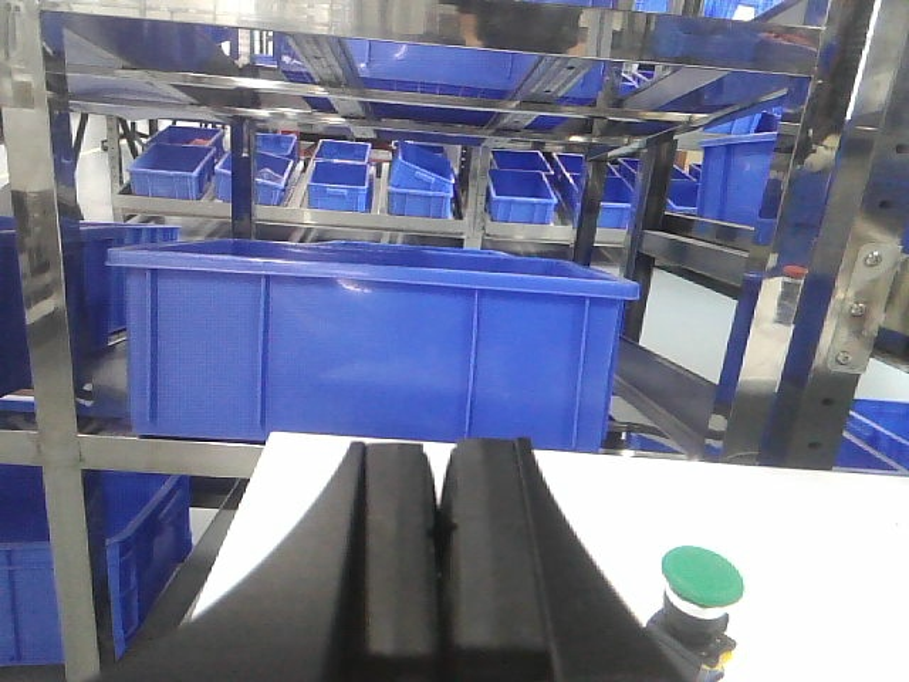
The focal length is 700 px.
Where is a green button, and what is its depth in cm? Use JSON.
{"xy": [702, 580], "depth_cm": 33.9}
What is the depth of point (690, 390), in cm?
86.1
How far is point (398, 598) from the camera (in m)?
0.082
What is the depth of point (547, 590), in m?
0.078
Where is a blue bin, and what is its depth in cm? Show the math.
Pixel: (369, 348)
Endpoints: (129, 337), (617, 351)
Size in pixels = √((617 − 129)² + (351 − 337)²) = 488 px
Actual size ≈ 43.6 cm
Depth = focal length × actual size ÷ size in pixels = 700 × 43.6 ÷ 488 = 62.5 cm
